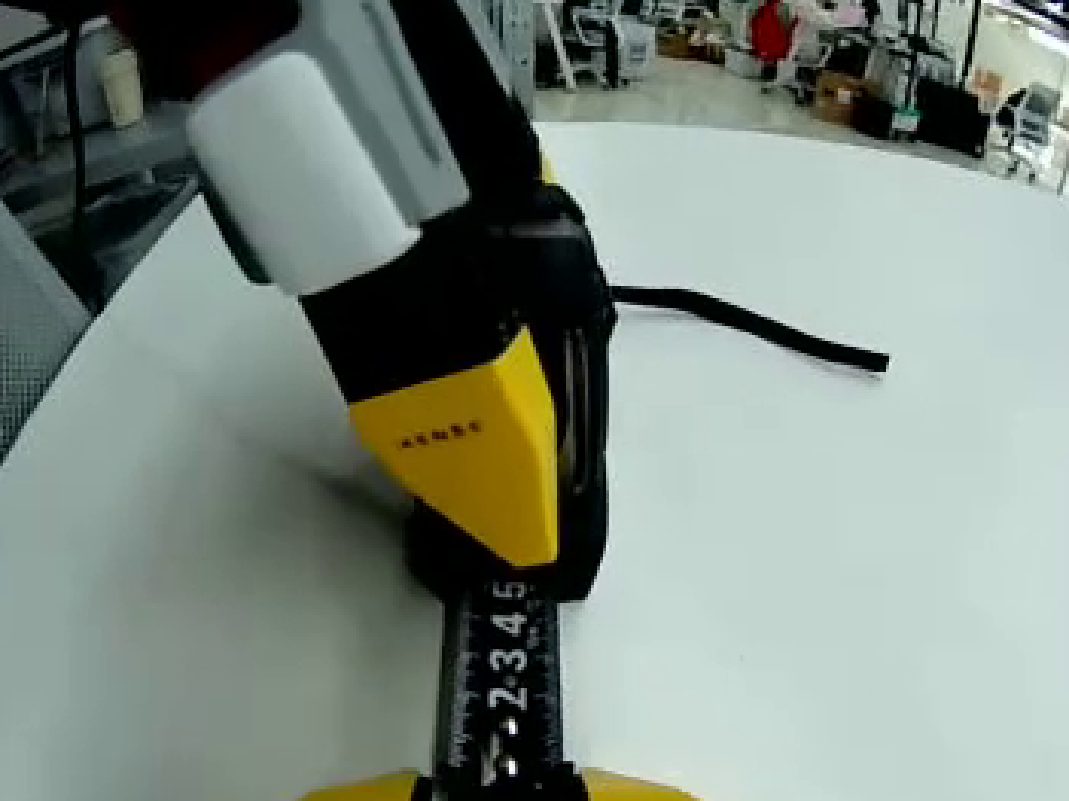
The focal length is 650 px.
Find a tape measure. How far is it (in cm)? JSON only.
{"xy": [500, 723], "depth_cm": 12.3}
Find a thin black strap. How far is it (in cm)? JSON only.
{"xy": [683, 299], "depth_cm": 25.9}
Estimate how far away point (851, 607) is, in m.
0.155
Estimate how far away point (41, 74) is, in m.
0.834
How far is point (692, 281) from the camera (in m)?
0.280
